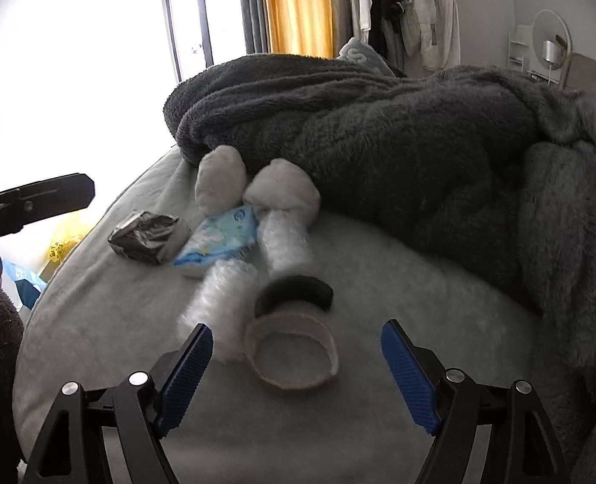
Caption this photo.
A robot gripper reaches over a bed scattered with small items beside a bunched-up fluffy blanket.
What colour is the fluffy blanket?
Dark grey
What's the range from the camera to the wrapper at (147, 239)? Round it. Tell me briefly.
The wrapper at (147, 239) is at a depth of 21 centimeters.
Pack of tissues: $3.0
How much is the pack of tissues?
$3.0
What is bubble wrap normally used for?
Protecting fragile items
